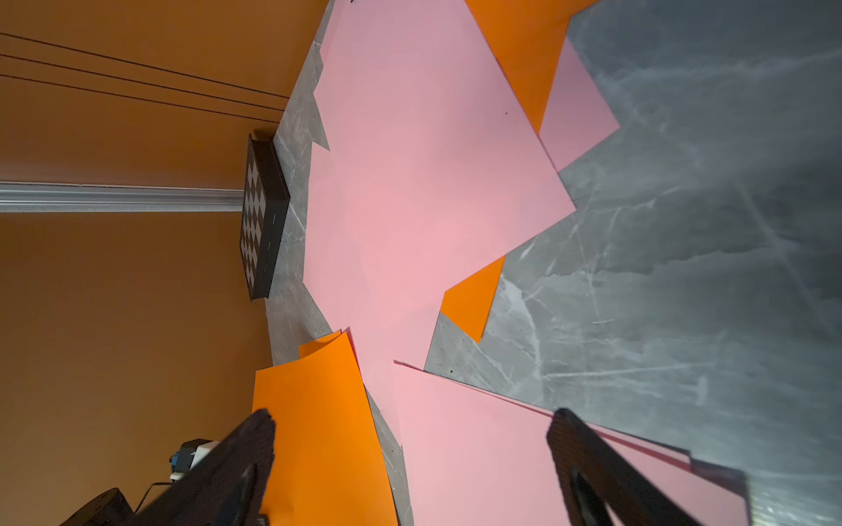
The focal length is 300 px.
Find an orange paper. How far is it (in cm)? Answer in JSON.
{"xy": [466, 305], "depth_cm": 20.6}
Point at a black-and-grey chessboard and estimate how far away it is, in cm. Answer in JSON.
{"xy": [267, 192], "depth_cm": 49.8}
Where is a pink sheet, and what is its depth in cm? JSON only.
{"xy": [480, 470], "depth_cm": 20.7}
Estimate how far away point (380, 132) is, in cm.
27.5
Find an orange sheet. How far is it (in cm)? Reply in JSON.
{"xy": [329, 479], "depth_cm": 35.7}
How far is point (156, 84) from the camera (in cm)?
42.0
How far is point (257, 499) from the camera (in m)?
0.09
